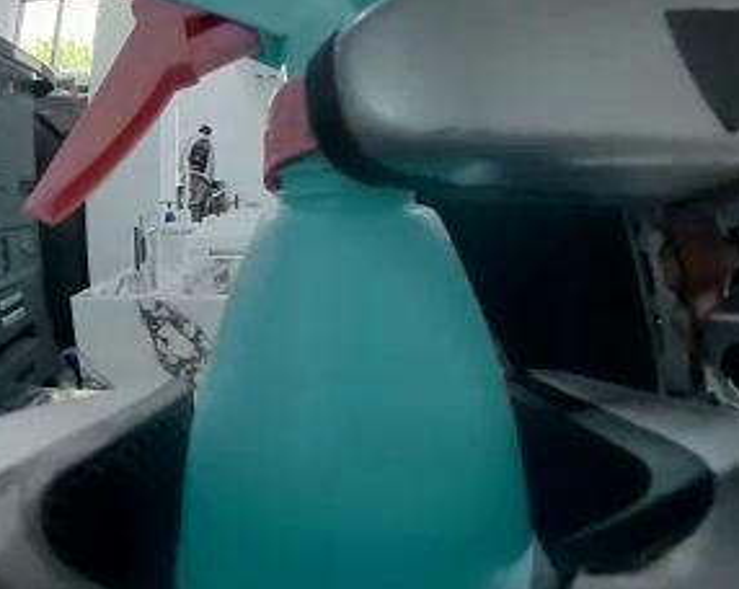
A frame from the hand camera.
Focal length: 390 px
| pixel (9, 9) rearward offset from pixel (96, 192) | 99in. |
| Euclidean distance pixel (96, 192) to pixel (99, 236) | 5in. |
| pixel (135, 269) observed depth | 32in. |
